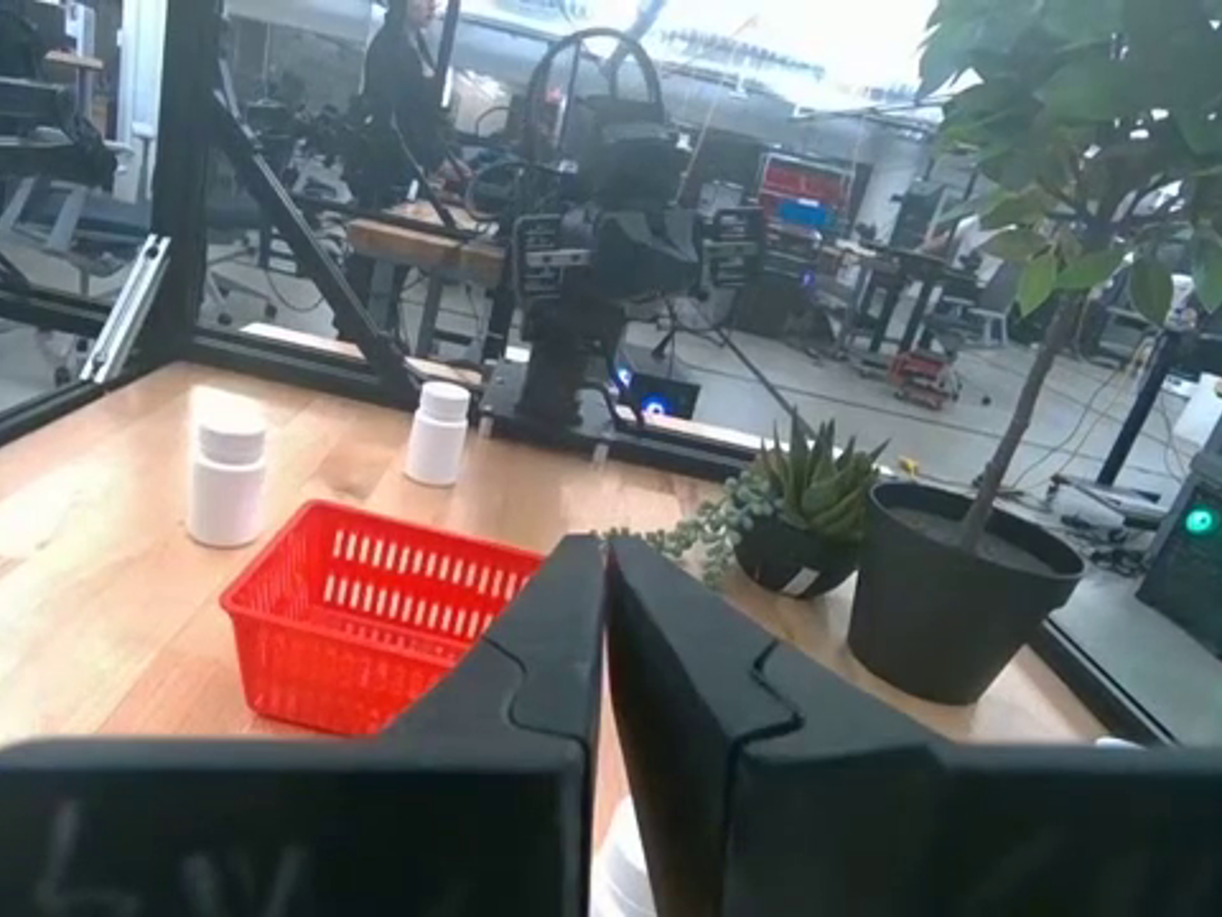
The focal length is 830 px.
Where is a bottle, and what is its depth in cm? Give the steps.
Location: (444, 403)
Edges: (429, 482), (447, 384)
Apparent size = √((447 − 429)² + (482 − 384)²) = 100 px
Real size ≈ 7.4 cm
Depth = focal length × real size ÷ apparent size = 830 × 7.4 ÷ 100 = 61.4 cm
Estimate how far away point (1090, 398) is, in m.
4.42
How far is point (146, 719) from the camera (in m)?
0.34
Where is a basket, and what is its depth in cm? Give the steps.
Location: (370, 594)
Edges: (263, 715), (429, 528)
Apparent size = √((429 − 263)² + (715 − 528)²) = 250 px
Real size ≈ 12.2 cm
Depth = focal length × real size ÷ apparent size = 830 × 12.2 ÷ 250 = 40.5 cm
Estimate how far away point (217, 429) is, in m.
0.45
